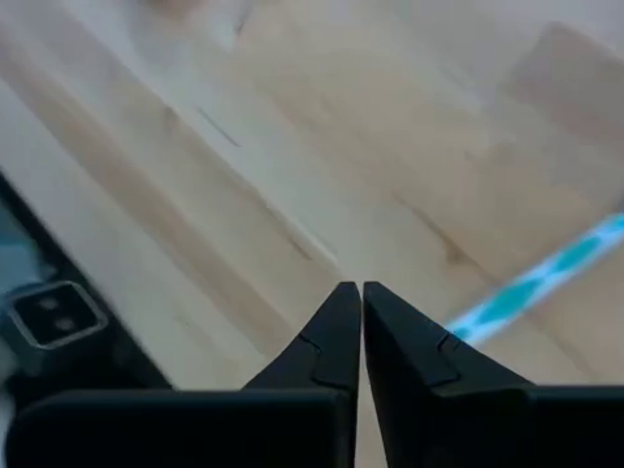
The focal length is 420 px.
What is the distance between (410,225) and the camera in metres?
0.184

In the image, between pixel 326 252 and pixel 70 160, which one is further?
pixel 70 160

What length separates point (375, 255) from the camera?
0.636ft

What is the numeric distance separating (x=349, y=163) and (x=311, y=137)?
0.92 inches

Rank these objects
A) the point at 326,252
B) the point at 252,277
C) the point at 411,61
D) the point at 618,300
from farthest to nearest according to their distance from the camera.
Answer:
the point at 252,277 > the point at 326,252 > the point at 411,61 > the point at 618,300

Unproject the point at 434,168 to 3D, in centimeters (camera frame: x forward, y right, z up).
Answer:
(17.6, 5.2, 2.8)

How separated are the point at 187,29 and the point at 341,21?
0.303ft

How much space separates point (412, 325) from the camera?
0.261 ft

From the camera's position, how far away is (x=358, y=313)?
0.280 ft

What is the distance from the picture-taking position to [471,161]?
16.9cm

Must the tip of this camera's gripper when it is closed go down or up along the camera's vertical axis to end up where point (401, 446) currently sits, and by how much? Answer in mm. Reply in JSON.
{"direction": "down", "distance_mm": 20}

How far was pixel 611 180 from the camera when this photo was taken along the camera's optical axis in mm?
146

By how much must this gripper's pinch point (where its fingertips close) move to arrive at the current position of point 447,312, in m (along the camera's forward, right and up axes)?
(0.072, 0.044, -0.016)

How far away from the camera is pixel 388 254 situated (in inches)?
7.51

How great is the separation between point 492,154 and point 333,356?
12.9 cm

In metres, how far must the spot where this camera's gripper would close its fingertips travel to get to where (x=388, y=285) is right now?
0.086

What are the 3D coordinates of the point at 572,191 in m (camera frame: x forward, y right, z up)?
(0.153, 0.097, 0.016)

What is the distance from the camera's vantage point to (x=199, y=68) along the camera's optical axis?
230 mm

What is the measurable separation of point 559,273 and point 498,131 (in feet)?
0.194

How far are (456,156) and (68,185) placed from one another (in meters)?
0.261

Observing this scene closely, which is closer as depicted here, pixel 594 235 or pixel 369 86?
pixel 594 235

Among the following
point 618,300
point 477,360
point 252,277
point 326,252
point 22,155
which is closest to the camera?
point 477,360

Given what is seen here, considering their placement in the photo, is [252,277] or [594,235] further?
[252,277]

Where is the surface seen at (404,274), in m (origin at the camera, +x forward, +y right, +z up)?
(0.188, 0.042, -0.018)

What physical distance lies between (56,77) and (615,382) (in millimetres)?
357

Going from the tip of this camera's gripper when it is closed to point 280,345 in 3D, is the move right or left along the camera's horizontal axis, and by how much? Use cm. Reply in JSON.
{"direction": "left", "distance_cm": 3.1}

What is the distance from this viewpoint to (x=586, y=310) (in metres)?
0.155
